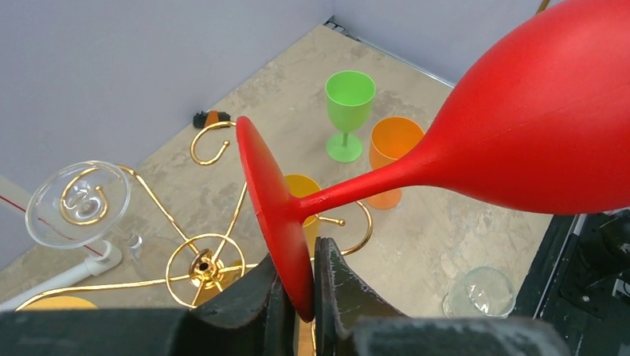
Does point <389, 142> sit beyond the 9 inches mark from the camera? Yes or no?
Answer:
yes
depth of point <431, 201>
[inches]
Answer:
25.2 inches
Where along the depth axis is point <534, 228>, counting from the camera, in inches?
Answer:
23.9 inches
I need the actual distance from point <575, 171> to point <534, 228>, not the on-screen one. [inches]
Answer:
24.2 inches
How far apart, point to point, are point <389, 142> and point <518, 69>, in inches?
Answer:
18.1 inches
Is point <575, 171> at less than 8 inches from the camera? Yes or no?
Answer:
yes
